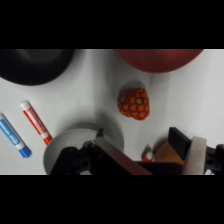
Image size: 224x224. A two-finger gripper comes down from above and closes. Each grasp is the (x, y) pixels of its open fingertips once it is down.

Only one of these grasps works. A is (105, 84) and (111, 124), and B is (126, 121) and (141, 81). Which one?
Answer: B

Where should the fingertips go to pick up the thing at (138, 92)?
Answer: [[115, 115], [151, 88]]

